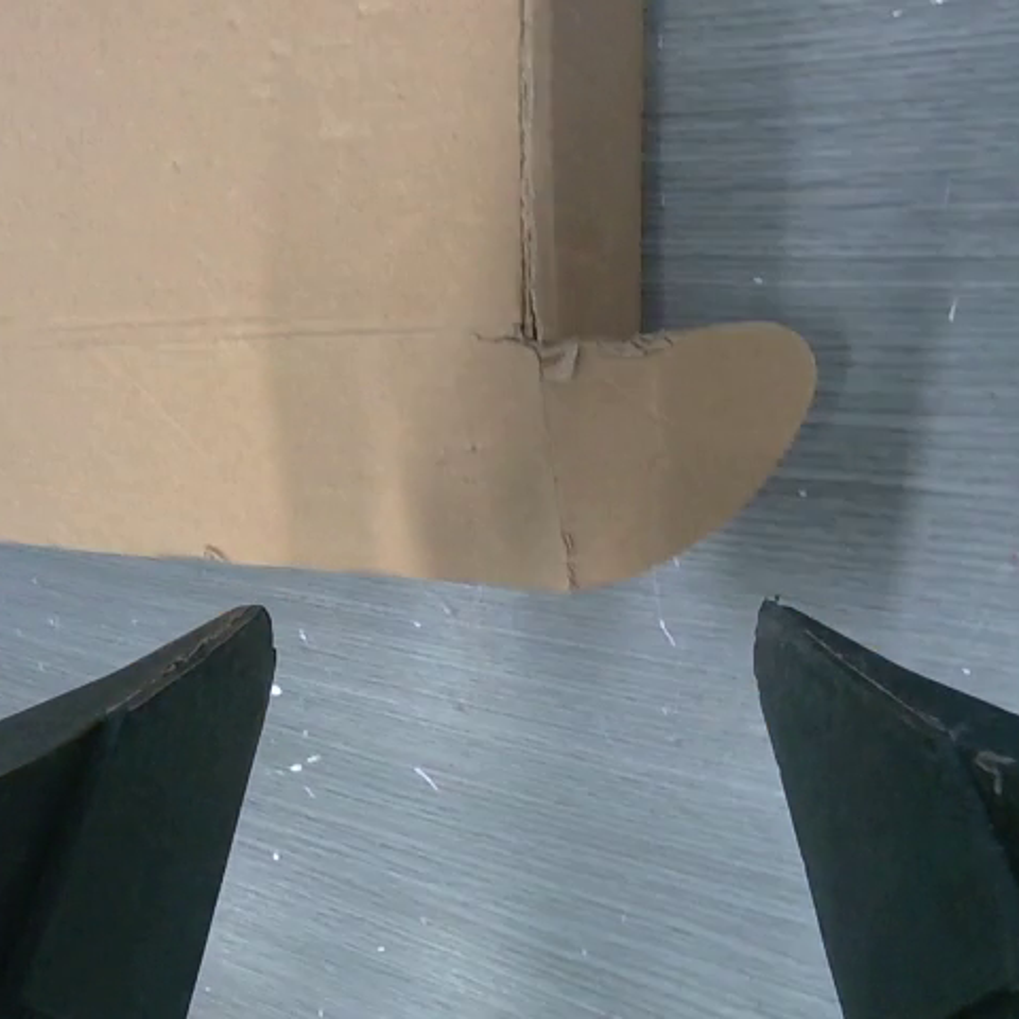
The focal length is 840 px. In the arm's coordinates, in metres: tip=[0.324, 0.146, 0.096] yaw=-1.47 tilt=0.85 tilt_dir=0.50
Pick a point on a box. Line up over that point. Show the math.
Box: at (247, 281)
Going straight down, the gripper lands at: (569, 586)
Offset right in the picture ≈ -0.071 m
Offset up in the picture ≈ 0.066 m
Picture right, in the arm's axes = (cos(yaw), sin(yaw)) = (cos(-1.47), sin(-1.47)) = (0.101, -0.995)
Picture up, in the arm's axes = (-sin(yaw), cos(yaw)) = (0.995, 0.101)
Move = offset right * picture right + offset up * picture up = -0.071 * (0.101, -0.995) + 0.066 * (0.995, 0.101) = (0.058, 0.077) m
Goal = tip + move = (0.324, 0.146) + (0.058, 0.077) = (0.382, 0.223) m
Distance to move = sqrt(0.058^2 + 0.077^2) = 0.096 m
Lined up already (within 0.02 m)? 0.096 >= 0.02, so no
